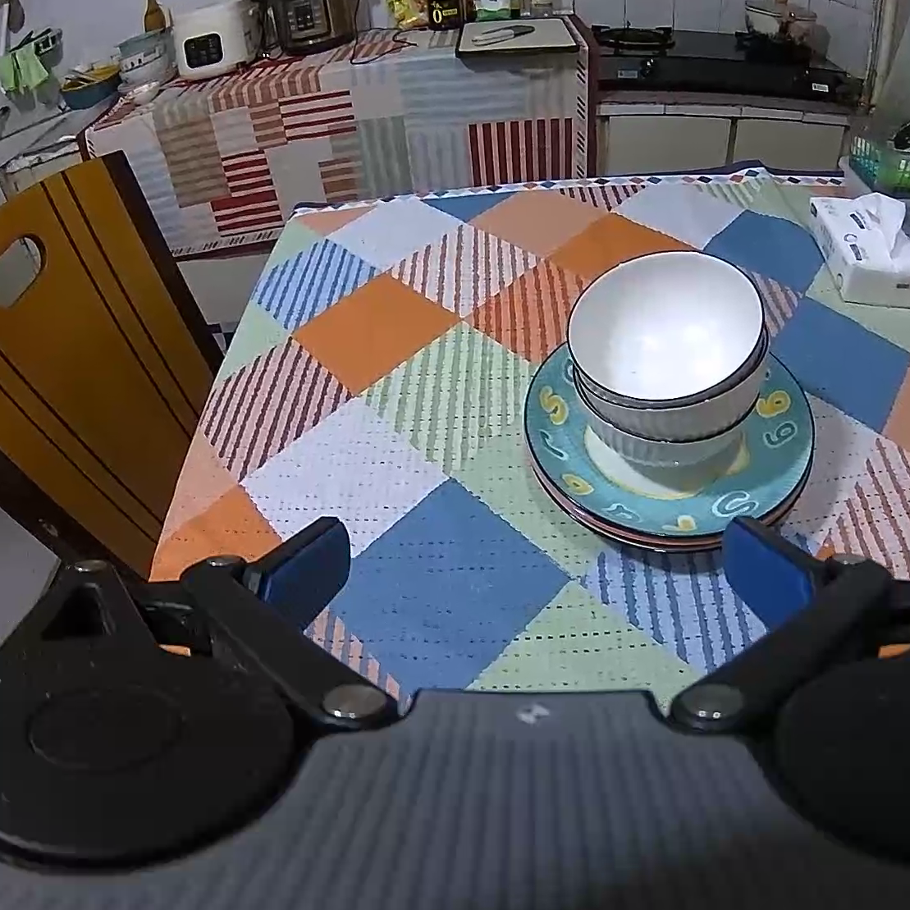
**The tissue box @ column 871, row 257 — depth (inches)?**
21 in

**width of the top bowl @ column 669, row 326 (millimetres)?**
116 mm

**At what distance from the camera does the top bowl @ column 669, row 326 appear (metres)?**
0.37 m

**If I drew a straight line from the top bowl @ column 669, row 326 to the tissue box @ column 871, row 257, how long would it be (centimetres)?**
31 cm

